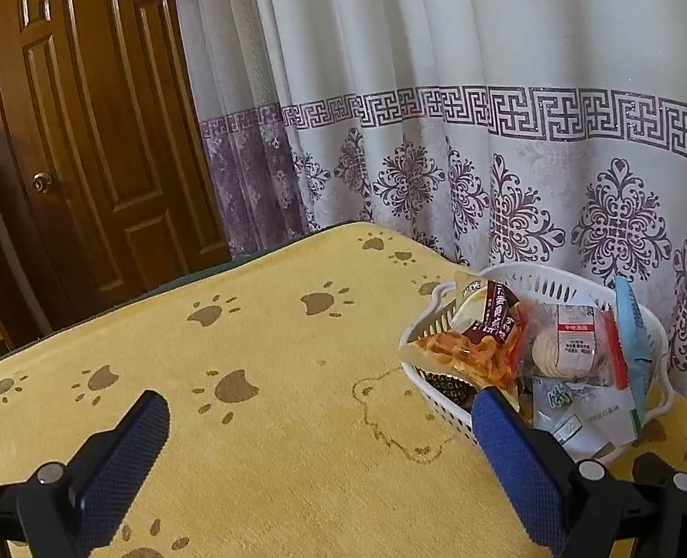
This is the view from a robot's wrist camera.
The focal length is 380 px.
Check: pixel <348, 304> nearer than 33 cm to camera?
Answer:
no
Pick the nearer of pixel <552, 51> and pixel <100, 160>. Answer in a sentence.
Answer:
It looks like pixel <552, 51> is nearer.
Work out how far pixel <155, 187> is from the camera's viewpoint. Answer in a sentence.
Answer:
I'd say 117.0 cm.
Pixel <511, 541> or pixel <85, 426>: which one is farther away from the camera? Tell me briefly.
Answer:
Pixel <85, 426>.
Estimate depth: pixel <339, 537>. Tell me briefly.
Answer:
Around 19.3 cm.
